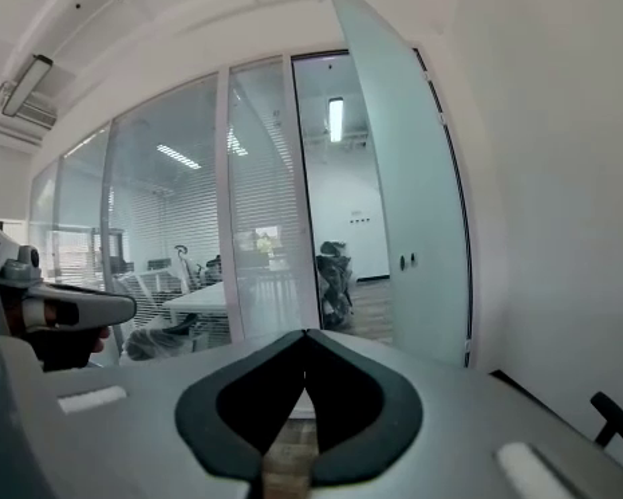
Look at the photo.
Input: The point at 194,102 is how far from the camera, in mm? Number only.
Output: 1016
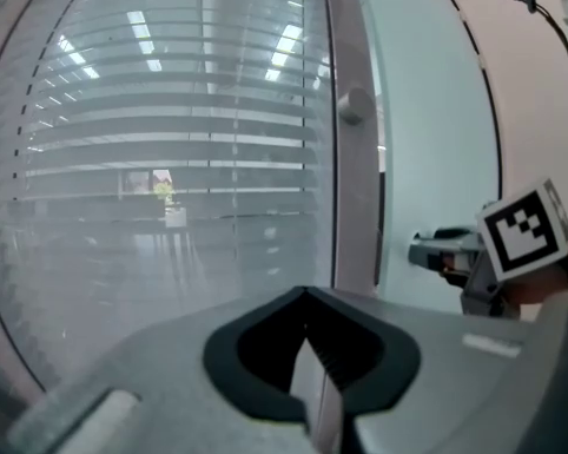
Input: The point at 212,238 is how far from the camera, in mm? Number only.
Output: 132
